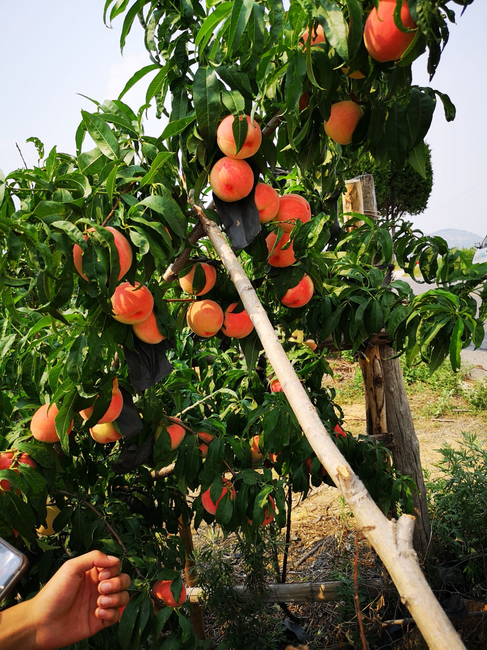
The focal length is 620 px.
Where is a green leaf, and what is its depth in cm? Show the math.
Location: (206, 103)
Edge pixels: (204, 65), (210, 149)
Apparent span = sqrt((210 - 204)**2 + (149 - 65)**2) = 84 px
Real span ~ 12.8 cm
Depth = focal length * real span / apparent span = 620 * 12.8 / 84 = 94.5 cm
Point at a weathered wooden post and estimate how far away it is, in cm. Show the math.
Location: (389, 390)
Edge pixels: (353, 179), (421, 554)
Apparent span = sqrt((421 - 353)**2 + (554 - 179)**2) = 381 px
Real span ~ 113.9 cm
Depth = focal length * real span / apparent span = 620 * 113.9 / 381 = 185.3 cm
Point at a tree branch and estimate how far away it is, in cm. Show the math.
Location: (106, 526)
Edge pixels: (63, 490), (145, 578)
Apparent span = sqrt((145 - 63)**2 + (578 - 490)**2) = 120 px
Real span ~ 22.8 cm
Depth = focal length * real span / apparent span = 620 * 22.8 / 120 = 117.8 cm
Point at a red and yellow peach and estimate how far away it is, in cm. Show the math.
Location: (119, 247)
Edge pixels: (73, 257), (131, 250)
Apparent span = sqrt((131 - 73)**2 + (257 - 250)**2) = 58 px
Real span ~ 8.5 cm
Depth = focal length * real span / apparent span = 620 * 8.5 / 58 = 90.9 cm
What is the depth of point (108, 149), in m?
0.96
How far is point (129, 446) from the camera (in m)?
1.19
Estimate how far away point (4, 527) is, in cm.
99.4
